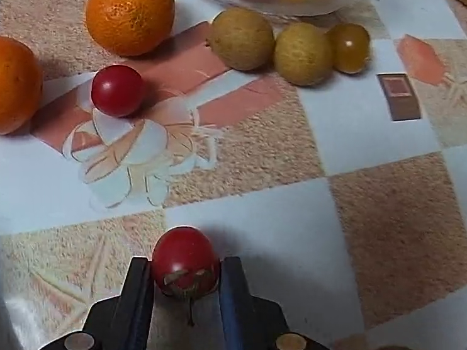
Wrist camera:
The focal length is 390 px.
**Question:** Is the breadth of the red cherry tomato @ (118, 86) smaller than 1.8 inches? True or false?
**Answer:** true

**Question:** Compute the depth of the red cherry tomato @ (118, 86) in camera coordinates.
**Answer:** roughly 6 inches

